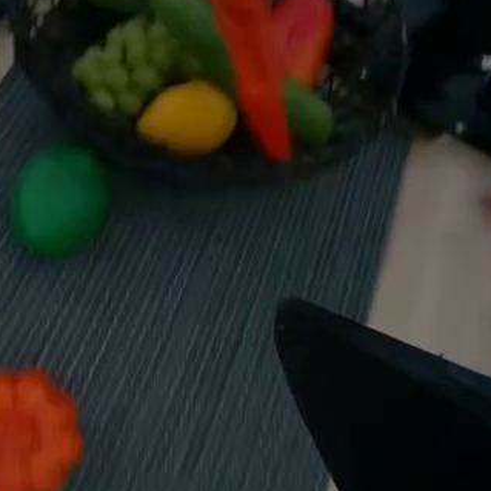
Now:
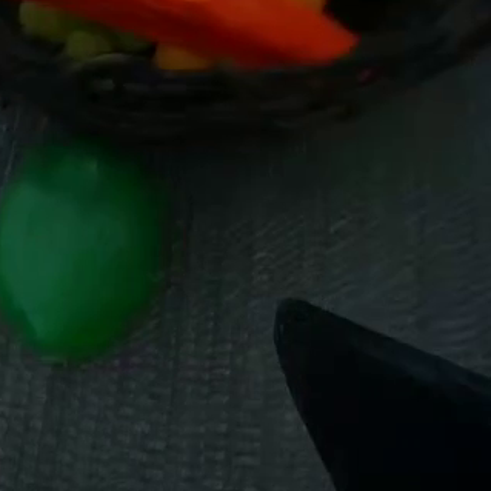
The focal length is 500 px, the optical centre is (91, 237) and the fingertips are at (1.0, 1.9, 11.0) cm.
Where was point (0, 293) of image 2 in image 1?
[16, 206]
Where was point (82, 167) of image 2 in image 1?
[80, 161]
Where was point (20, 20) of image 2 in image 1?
[72, 75]
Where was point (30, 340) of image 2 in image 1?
[23, 234]
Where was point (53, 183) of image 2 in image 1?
[64, 163]
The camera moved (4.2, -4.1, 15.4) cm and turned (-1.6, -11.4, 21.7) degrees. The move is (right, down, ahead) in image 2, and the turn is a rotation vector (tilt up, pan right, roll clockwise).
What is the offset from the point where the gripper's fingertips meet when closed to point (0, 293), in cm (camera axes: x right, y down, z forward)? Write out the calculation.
In image 1: (16, 206)
Lens distortion: small
With the camera's turn undone = (16, 206) rotated by (1.6, 11.4, -21.7) degrees = (105, 204)
Disparity in x = 105 - 0 = 105 px
Pixels from centre = 105 - 91 = 14 px
Depth = (focal length * move right - pixels from centre * move ahead) / disparity = (500 * 4.2 - 14 * 15.4) / 105 = (2100 - 215.6) / 105 = 1884.4 / 105 = 17.9 cm
Right of the camera = (x - centre x) * depth / focal length = (0 - 91) * 17.9 / 500 = -3.3 cm
Down from the camera = (y - centre y) * depth / focal length = (293 - 237) * 17.9 / 500 = 2.0 cm
Offset = (right, down, depth) - fingertips = (-3.3, 2.0, 17.9) - (1.0, 1.9, 11.0) = (-4.3, 0.1, 6.9) cm
If I closed now, would that point be between the fingertips? no
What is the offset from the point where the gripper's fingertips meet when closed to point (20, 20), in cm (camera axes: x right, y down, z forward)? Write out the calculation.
In image 1: (72, 75)
Lens distortion: small
With the camera's turn undone = (72, 75) rotated by (1.6, 11.4, -21.7) degrees = (108, 60)
Disparity in x = 108 - 20 = 88 px
Pixels from centre = 108 - 91 = 17 px
Depth = (focal length * move right - pixels from centre * move ahead) / disparity = (500 * 4.2 - 17 * 15.4) / 88 = (2100 - 261.8) / 88 = 1838.2 / 88 = 20.9 cm
Right of the camera = (x - centre x) * depth / focal length = (20 - 91) * 20.9 / 500 = -3.0 cm
Down from the camera = (y - centre y) * depth / focal length = (20 - 237) * 20.9 / 500 = -9.1 cm
Offset = (right, down, depth) - fingertips = (-3.0, -9.1, 20.9) - (1.0, 1.9, 11.0) = (-4.0, -11.0, 9.9) cm
If I closed now, would that point be between the fingertips? no
